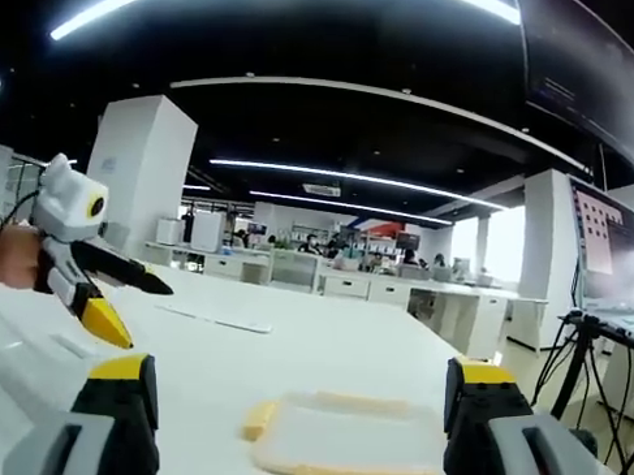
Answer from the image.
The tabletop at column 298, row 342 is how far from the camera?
Estimated at 52 cm.
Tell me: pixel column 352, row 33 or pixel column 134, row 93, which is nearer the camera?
Going with pixel column 352, row 33.
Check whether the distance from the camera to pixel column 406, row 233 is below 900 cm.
Yes.
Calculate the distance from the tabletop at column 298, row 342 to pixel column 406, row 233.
About 481 cm apart.
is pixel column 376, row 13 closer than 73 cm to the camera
No.
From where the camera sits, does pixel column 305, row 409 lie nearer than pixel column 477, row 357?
Yes.
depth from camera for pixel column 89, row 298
16 cm or so.
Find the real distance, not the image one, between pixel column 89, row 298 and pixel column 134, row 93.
It comes to 403 cm.
